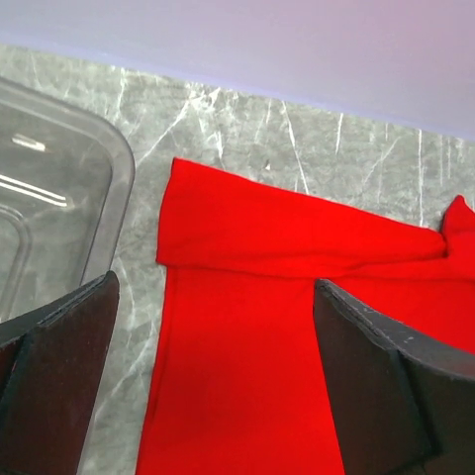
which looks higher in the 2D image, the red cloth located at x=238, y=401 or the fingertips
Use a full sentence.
The fingertips are higher in the 2D image.
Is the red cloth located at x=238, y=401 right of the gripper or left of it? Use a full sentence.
With respect to the fingers, the red cloth located at x=238, y=401 is located on the right.
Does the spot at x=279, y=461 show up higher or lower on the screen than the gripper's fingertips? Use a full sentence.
The spot at x=279, y=461 is lower in the frame.
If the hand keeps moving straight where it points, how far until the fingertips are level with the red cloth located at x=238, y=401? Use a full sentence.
Moving straight along its axis, the tool tip reaches the level of the red cloth located at x=238, y=401 after 31 millimetres.
